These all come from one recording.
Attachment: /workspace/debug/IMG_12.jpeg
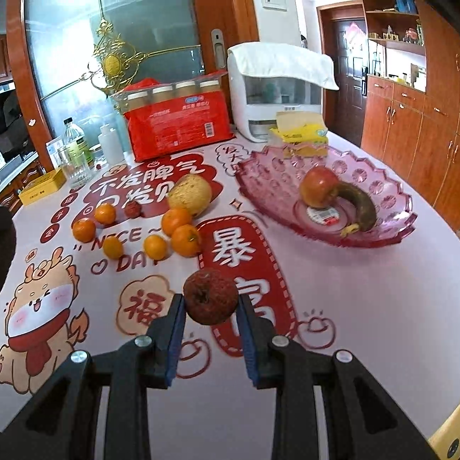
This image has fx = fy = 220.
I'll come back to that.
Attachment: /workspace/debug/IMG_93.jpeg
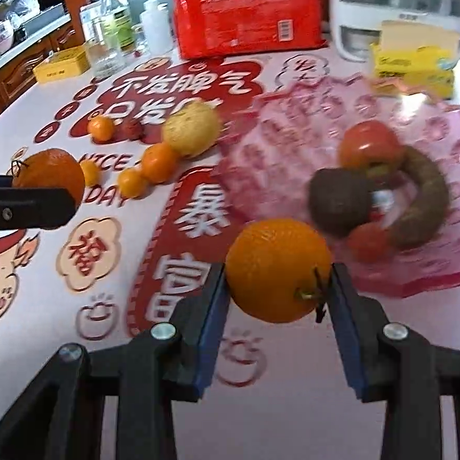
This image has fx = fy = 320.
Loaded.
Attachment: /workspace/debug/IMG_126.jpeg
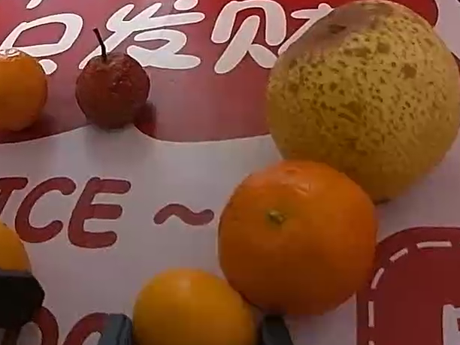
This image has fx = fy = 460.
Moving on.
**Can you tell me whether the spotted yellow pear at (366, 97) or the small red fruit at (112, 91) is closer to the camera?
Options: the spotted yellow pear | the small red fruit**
the spotted yellow pear

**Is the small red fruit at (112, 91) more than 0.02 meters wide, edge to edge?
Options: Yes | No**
Yes

